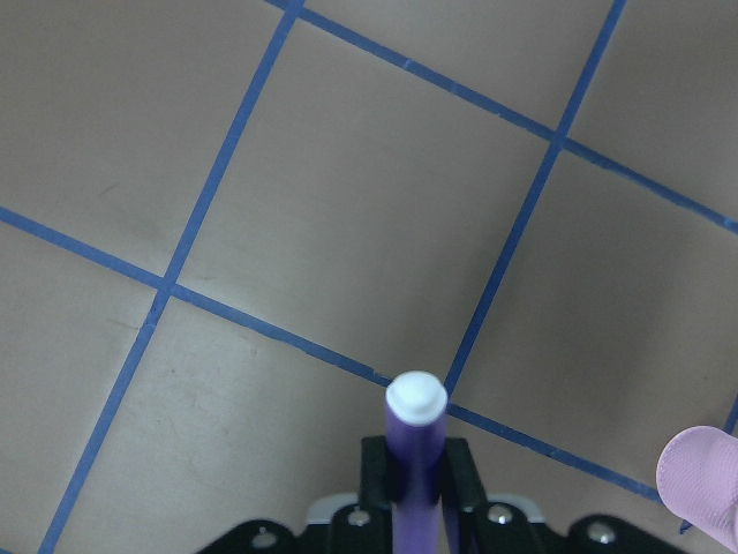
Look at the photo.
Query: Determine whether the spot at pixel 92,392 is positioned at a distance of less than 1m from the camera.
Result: Yep
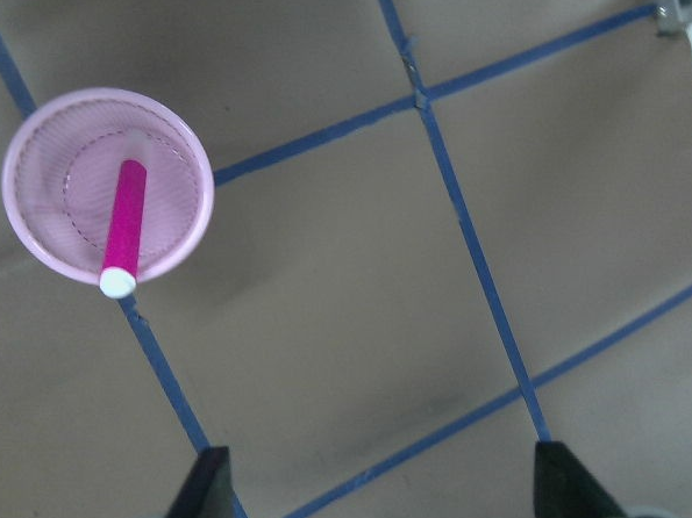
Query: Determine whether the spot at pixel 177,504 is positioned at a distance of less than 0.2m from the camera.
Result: Yep
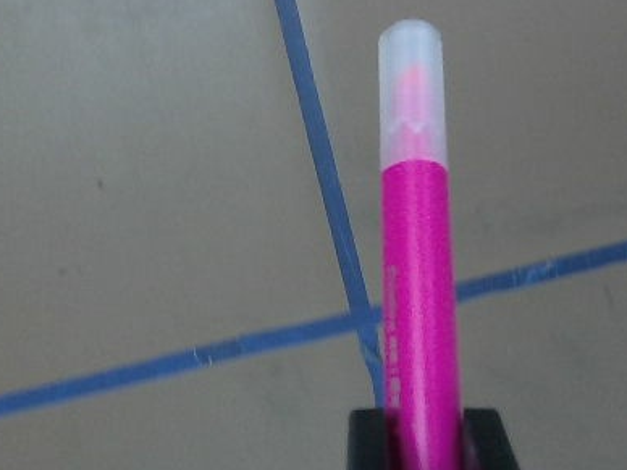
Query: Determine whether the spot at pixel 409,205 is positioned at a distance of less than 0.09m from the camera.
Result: Nope
